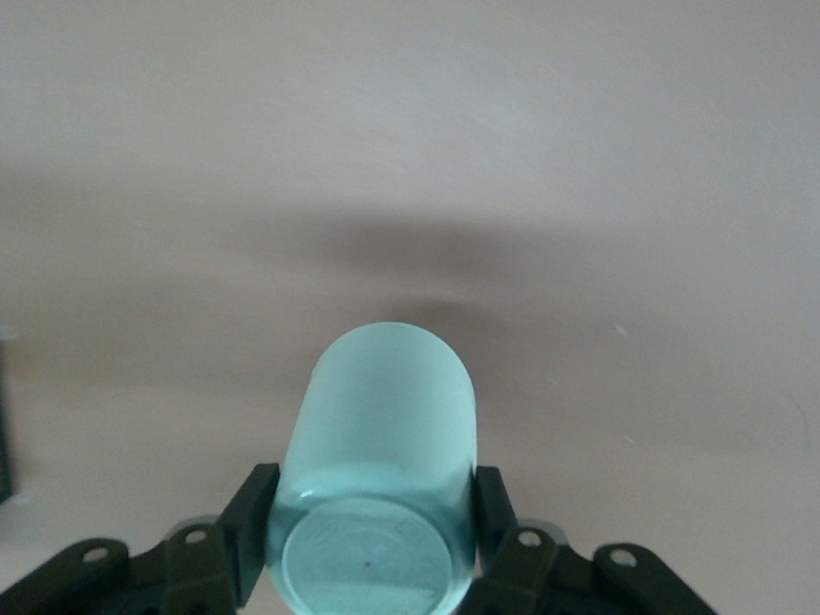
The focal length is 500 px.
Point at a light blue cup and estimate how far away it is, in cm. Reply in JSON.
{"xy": [372, 524], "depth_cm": 12.6}
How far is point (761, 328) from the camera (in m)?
0.318
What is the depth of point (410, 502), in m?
0.125
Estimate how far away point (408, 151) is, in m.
0.300
